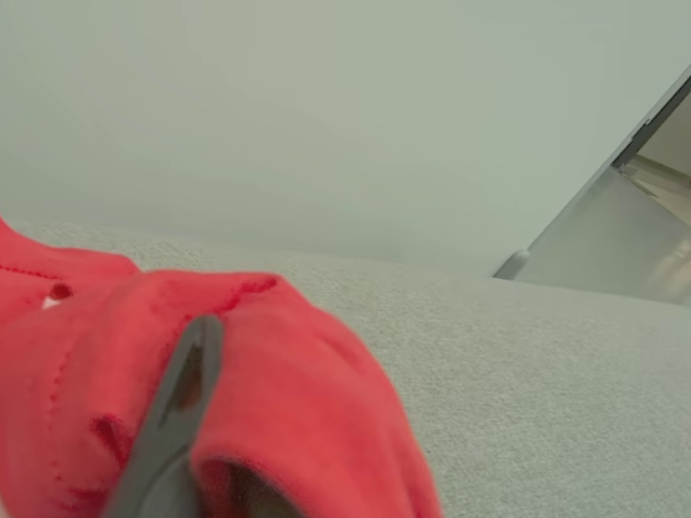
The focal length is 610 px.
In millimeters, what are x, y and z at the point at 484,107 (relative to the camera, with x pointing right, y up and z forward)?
(165, 186, 814)

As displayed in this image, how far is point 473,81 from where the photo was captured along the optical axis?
0.774 meters

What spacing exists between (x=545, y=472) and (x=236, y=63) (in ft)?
1.447

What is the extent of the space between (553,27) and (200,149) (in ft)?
1.434

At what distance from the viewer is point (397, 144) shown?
77.9cm

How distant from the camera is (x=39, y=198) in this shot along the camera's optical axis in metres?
0.566

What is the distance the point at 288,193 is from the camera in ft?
2.441

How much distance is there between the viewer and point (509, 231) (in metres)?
1.047

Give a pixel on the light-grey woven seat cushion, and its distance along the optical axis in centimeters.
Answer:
(649, 485), 39.0 centimeters

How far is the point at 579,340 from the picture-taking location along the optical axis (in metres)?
0.526

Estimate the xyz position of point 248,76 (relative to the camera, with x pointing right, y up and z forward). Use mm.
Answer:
(-95, 182, 607)

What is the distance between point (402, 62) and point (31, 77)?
39.1 centimetres

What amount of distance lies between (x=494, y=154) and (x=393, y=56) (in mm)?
261

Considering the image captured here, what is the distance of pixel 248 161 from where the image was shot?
678mm

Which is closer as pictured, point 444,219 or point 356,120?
point 356,120

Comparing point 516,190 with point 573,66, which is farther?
point 516,190

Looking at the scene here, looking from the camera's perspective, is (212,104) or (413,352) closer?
(413,352)

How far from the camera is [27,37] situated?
46.8 cm
